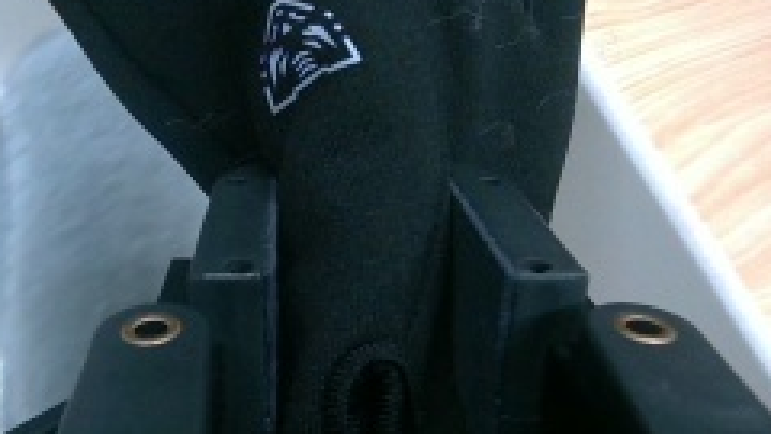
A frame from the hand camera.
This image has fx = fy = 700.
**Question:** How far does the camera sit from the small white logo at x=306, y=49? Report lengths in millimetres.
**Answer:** 103 millimetres

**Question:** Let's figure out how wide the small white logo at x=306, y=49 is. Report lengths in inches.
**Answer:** 0.5 inches

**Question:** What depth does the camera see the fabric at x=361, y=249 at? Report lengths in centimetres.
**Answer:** 9.4 centimetres

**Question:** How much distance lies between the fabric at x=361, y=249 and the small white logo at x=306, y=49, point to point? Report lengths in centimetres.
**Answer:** 3.1 centimetres

